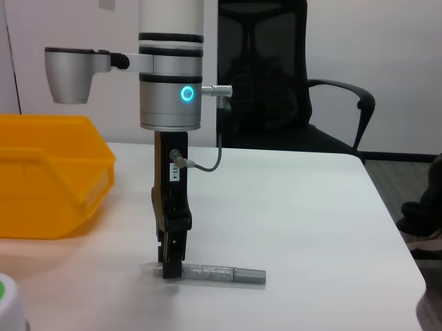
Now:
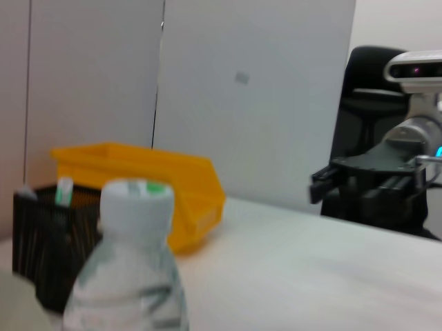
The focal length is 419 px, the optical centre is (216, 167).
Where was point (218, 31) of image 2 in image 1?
out of view
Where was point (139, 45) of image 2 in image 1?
out of view
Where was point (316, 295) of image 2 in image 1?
[225, 245]
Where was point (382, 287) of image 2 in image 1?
[285, 218]
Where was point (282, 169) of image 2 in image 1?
hidden
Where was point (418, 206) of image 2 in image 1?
[303, 104]
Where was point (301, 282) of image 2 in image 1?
[209, 233]
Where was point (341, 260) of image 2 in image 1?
[243, 195]
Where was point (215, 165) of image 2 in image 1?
[98, 110]
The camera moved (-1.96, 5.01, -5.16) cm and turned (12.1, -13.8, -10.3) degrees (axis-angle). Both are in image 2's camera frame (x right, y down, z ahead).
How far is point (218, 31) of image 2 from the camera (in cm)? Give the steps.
Match in image 1: out of view, so can't triangulate
Estimated depth ≈ 88.9 cm
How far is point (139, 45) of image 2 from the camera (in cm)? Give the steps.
Match in image 1: out of view, so can't triangulate
Estimated depth ≈ 86.1 cm
